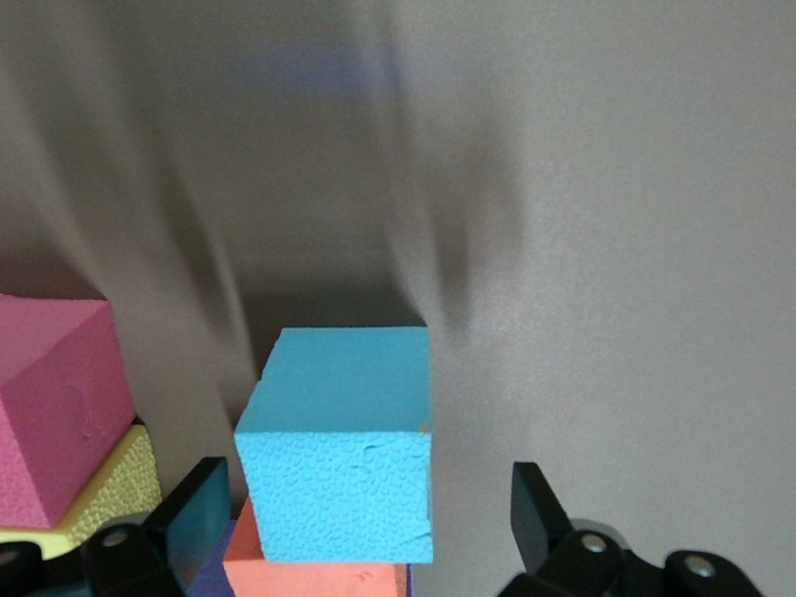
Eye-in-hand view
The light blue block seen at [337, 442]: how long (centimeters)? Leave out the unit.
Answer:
8.1
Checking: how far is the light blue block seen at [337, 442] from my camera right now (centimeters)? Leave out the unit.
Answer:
13.8
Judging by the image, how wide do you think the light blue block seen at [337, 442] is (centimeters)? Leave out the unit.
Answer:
5.6
